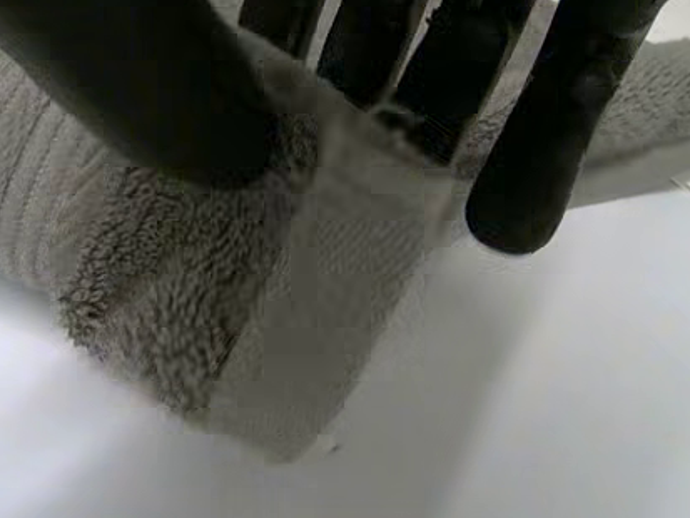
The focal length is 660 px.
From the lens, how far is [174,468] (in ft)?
0.65

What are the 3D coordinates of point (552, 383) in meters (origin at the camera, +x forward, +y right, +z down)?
(0.253, 0.078, 0.047)

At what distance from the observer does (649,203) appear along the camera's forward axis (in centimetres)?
31.9

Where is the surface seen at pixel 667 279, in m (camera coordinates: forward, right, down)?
(0.298, 0.143, 0.009)

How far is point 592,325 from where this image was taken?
273 millimetres

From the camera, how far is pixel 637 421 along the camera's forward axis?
25.3 cm

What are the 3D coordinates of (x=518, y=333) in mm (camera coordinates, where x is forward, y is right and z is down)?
(260, 67, 29)

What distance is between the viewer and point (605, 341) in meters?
0.27

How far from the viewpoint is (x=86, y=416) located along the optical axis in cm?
19.7

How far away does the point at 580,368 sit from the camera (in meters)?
0.26

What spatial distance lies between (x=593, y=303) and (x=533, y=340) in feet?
0.12

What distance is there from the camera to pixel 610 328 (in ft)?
0.90

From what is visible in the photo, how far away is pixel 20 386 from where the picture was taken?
0.659 ft
